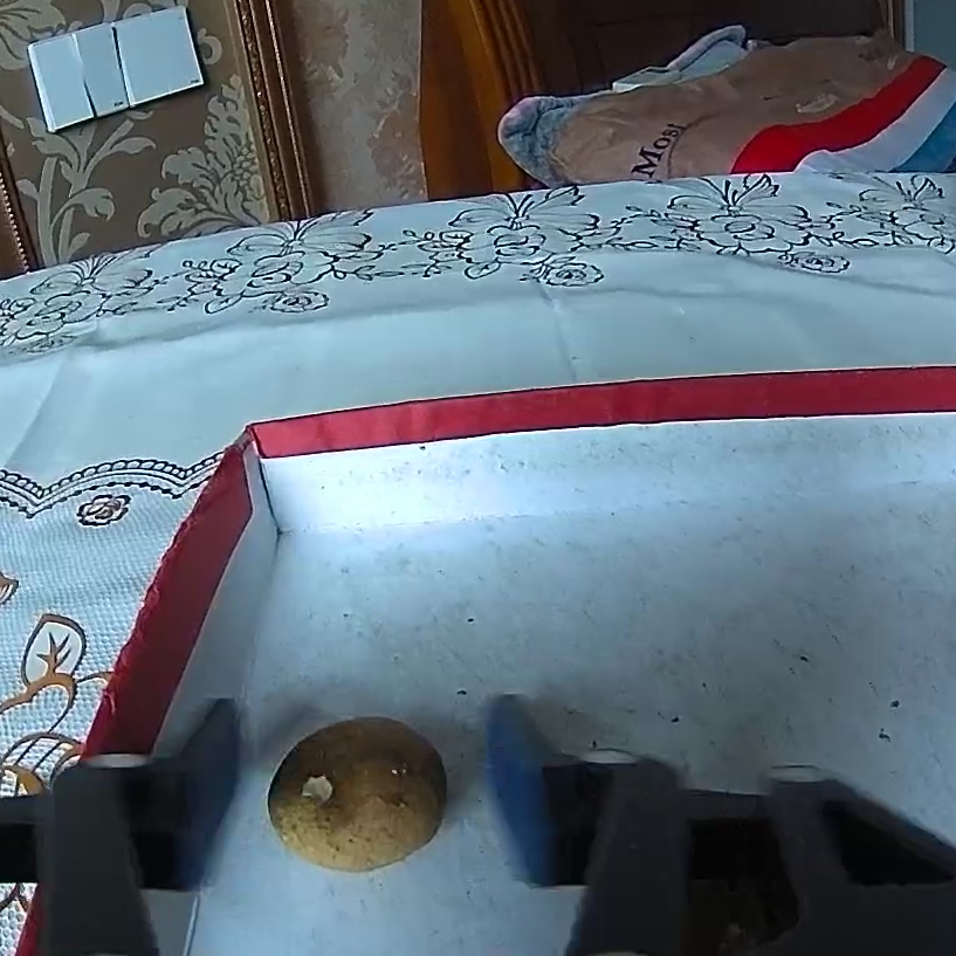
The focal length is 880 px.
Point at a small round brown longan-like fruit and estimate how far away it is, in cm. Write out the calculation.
Pixel: (357, 795)
Opposite edges: (271, 824), (442, 767)
Size in the image = sqrt((442 - 271)^2 + (824 - 767)^2) = 180 px
Actual size: about 3.1 cm
Distance from the camera = focal length * actual size / size in the image = 880 * 3.1 / 180 = 15.2 cm
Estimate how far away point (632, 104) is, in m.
0.940
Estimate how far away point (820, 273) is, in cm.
34.4
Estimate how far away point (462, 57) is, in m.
0.977
